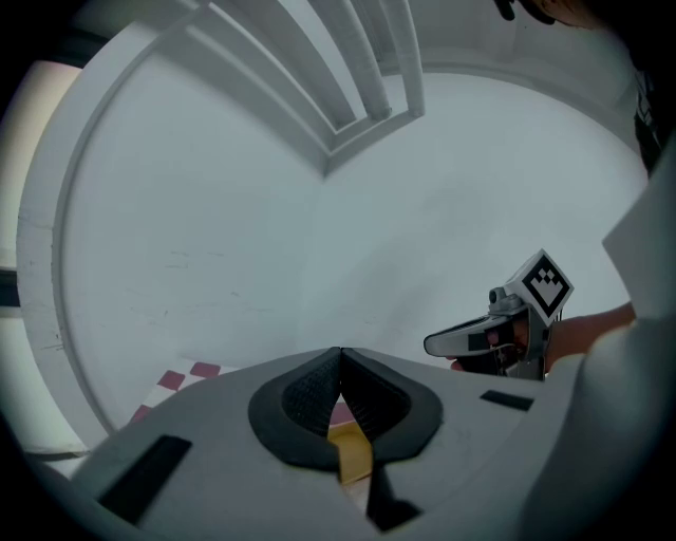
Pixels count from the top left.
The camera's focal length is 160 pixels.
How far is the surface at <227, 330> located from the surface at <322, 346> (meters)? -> Roughly 0.478 meters
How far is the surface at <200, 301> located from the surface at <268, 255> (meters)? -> Roughly 0.317 meters
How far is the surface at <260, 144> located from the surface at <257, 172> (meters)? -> Roughly 0.118 meters
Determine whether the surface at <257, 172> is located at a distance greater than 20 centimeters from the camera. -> Yes
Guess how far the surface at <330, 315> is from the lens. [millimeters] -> Roughly 796 millimeters
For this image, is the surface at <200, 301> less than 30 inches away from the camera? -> Yes
